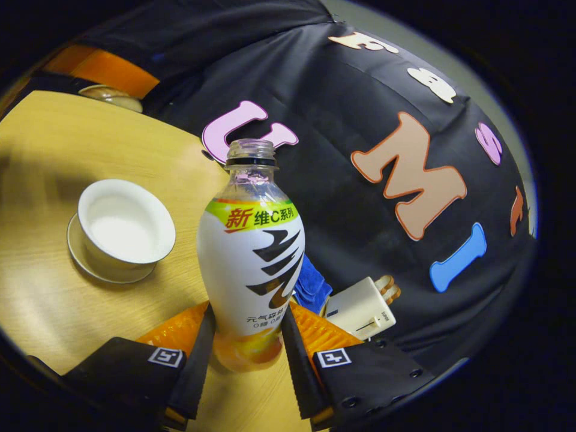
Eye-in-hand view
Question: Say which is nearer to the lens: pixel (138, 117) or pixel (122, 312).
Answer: Pixel (122, 312)

